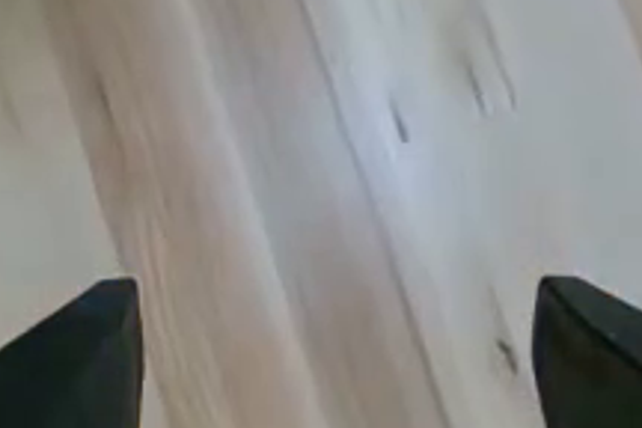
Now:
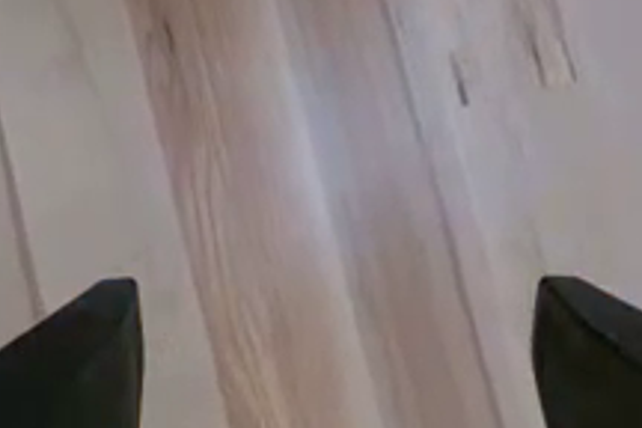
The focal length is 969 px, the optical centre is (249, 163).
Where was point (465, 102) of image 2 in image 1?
[405, 139]
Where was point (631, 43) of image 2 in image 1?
[571, 66]
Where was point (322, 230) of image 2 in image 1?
[268, 279]
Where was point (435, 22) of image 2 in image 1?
[370, 60]
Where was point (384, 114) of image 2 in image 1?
[324, 157]
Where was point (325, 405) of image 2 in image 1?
out of view
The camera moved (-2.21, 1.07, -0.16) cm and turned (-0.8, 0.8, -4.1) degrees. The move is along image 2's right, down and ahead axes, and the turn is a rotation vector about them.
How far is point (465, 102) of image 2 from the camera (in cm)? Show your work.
In image 1: (405, 139)
Lens distortion: small
Corrected for the turn = (405, 139) rotated by (0.8, -0.8, 4.1) degrees = (393, 136)
Disparity in x = 393 - 465 = -72 px
Pixels from centre = 393 - 249 = 144 px
Depth = (focal length * move right - pixels from centre * move ahead) / disparity = (969 * (-2.21) - 144 * (-0.16)) / (-72) = (-2141.49 - (-23.04)) / (-72) = -2118.45 / (-72) = 29.4 cm
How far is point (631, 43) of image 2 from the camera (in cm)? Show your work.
In image 1: (571, 66)
Lens distortion: small
Corrected for the turn = (571, 66) rotated by (0.8, -0.8, 4.1) degrees = (563, 76)
Disparity in x = 563 - 631 = -68 px
Pixels from centre = 563 - 249 = 314 px
Depth = (focal length * move right - pixels from centre * move ahead) / disparity = (969 * (-2.21) - 314 * (-0.16)) / (-68) = (-2141.49 - (-50.24)) / (-68) = -2091.25 / (-68) = 30.8 cm
